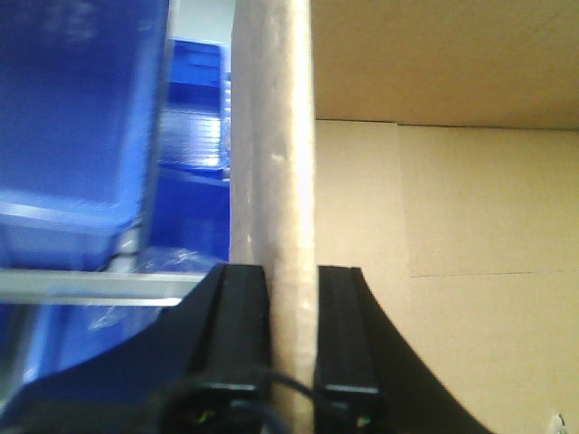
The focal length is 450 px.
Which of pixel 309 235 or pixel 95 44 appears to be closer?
pixel 309 235

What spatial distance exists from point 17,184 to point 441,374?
0.481 m

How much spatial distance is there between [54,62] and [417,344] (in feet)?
1.900

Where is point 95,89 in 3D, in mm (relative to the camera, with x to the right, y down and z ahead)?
(-249, -146, 613)

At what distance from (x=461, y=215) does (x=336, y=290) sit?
0.289 m

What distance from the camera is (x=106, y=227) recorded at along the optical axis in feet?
1.268

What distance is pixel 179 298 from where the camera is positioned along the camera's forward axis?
1.685ft

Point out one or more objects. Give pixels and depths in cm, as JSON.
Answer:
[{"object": "box", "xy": [270, 135], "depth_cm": 11.3}]

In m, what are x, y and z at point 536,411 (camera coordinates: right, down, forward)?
(0.187, 0.156, 0.325)

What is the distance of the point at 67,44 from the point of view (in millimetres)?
629

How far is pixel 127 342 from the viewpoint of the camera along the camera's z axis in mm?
79

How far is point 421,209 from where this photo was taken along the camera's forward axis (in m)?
0.350

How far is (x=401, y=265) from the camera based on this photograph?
0.336 metres

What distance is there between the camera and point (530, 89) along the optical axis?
320mm

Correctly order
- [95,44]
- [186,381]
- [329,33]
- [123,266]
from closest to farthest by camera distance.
[186,381]
[329,33]
[123,266]
[95,44]

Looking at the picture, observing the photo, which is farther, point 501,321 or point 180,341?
point 501,321

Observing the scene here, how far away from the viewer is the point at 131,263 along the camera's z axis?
0.479 meters
